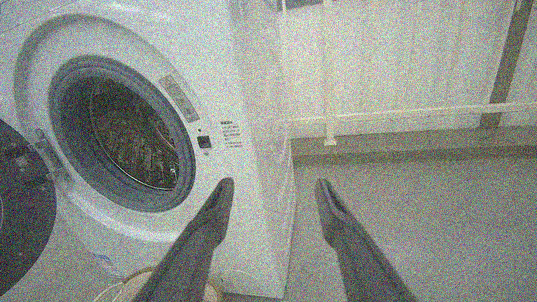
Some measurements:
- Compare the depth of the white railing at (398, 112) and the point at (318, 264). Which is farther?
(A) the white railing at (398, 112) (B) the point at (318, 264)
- A
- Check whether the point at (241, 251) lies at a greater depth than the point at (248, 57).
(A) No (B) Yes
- B
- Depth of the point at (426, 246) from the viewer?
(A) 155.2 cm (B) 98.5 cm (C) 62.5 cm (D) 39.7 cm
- C
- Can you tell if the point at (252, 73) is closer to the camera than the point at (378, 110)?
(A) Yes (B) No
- A
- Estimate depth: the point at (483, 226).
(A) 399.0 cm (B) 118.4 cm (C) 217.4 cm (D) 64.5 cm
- D
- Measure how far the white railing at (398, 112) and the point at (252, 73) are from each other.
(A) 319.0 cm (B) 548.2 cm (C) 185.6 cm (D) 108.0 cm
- D
